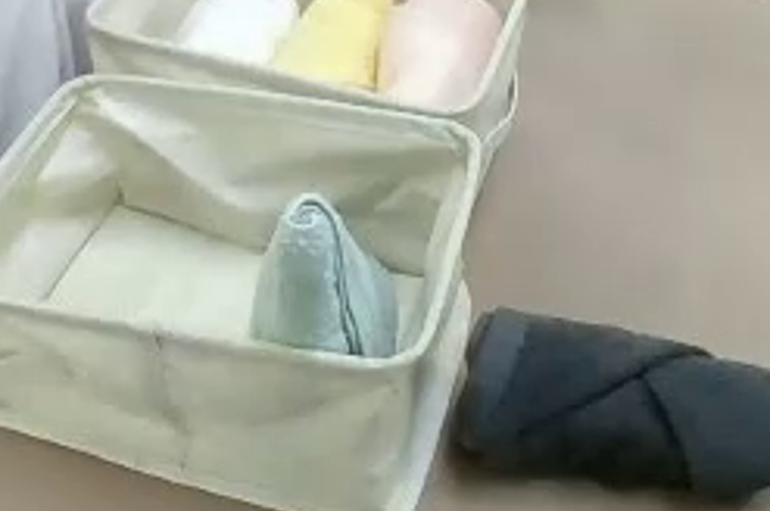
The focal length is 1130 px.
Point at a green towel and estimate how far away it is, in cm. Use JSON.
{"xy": [322, 288], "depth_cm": 54.9}
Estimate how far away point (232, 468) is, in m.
0.629
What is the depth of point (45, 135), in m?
0.721
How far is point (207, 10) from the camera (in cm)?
86.2
